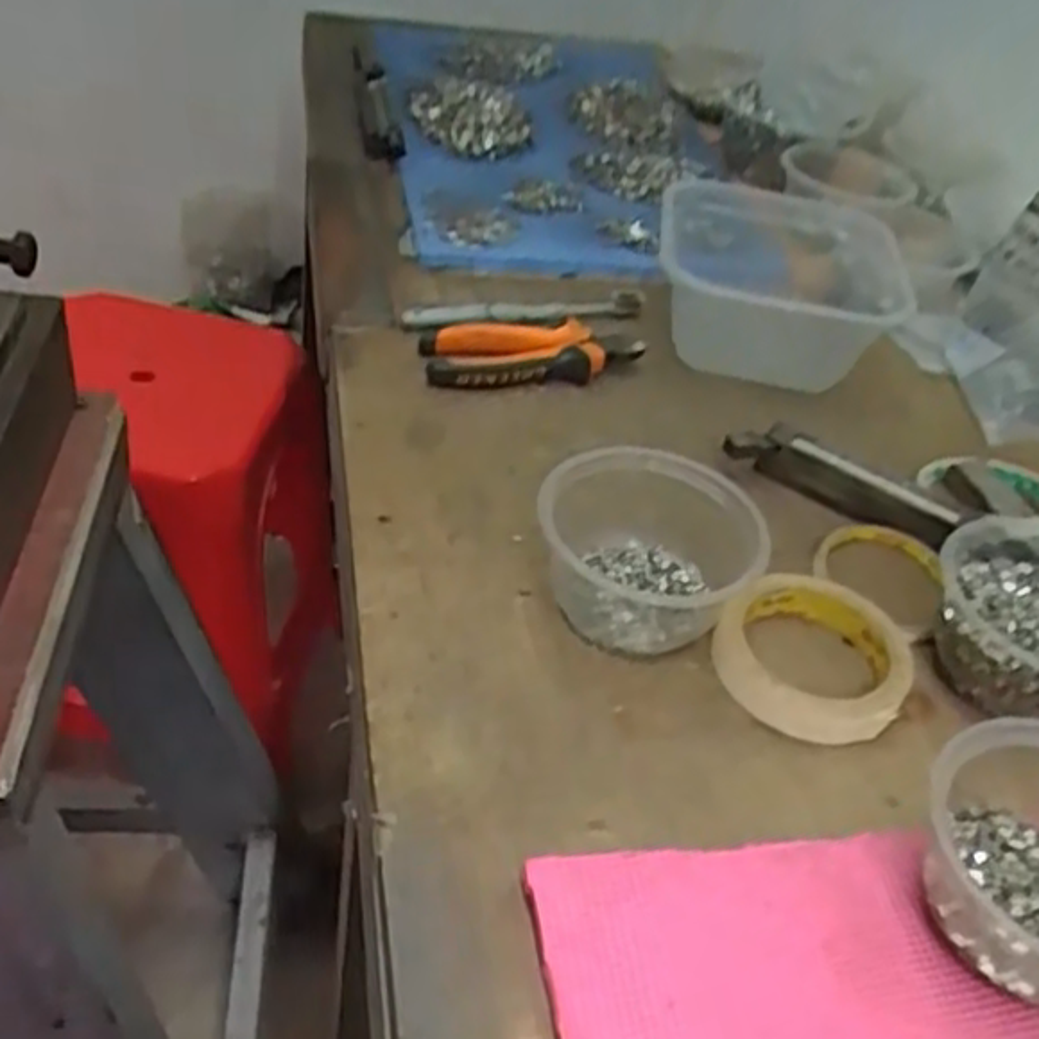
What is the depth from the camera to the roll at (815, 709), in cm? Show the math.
Edge pixels: (712, 658), (914, 659)
True size parallel to the image plane ≈ 10.3 cm
Apparent size = √((914 - 712)² + (659 - 658)²) = 202 px
Focal length ≈ 1110 px
Distance from the camera = focal length × true size / apparent size = 1110 × 10.3 / 202 = 56.6 cm
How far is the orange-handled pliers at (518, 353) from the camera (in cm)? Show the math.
Edge pixels: (419, 354), (645, 347)
True size parallel to the image plane ≈ 15.0 cm
Apparent size = √((645 - 419)² + (354 - 347)²) = 226 px
Distance from the camera = focal length × true size / apparent size = 1110 × 15.0 / 226 = 73.7 cm
